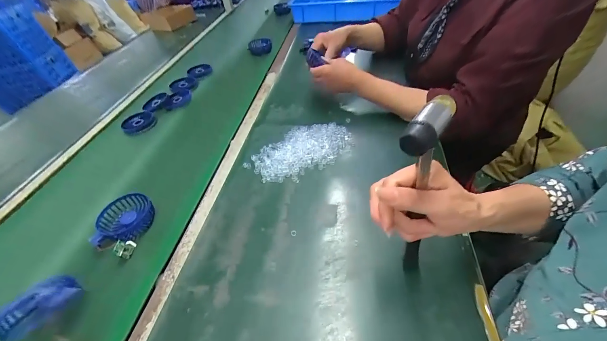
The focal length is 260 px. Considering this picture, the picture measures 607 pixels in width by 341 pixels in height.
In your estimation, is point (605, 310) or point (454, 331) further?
point (454, 331)

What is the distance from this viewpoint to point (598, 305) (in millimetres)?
214

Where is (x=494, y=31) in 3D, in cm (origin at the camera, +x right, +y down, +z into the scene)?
(33.2, -24.2, 46.0)

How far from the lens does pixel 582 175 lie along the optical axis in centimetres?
30.5

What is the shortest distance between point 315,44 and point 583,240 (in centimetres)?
63.8

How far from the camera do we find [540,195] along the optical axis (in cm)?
29.7

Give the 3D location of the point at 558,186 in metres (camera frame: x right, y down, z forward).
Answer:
(0.293, 0.018, 0.303)

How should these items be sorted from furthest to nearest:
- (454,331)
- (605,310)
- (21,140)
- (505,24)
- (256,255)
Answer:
(21,140)
(505,24)
(256,255)
(454,331)
(605,310)

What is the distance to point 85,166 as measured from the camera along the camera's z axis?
0.908 m

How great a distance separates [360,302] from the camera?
0.336 m

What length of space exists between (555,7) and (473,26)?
0.114m

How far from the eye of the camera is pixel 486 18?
47.1 centimetres

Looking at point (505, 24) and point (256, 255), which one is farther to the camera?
point (505, 24)

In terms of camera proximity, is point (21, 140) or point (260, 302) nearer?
point (260, 302)

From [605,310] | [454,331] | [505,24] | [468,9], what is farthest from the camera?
[468,9]

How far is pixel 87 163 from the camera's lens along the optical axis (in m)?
0.907

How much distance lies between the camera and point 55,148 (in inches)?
70.45

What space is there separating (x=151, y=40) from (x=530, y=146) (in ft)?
5.994

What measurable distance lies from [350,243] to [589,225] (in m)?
0.254

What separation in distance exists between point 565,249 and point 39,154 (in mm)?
2516

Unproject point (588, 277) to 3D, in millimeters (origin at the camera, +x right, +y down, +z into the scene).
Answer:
(247, 93, 229)

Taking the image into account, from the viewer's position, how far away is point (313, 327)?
1.051 ft

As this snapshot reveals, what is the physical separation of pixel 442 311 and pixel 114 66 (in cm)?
186.2
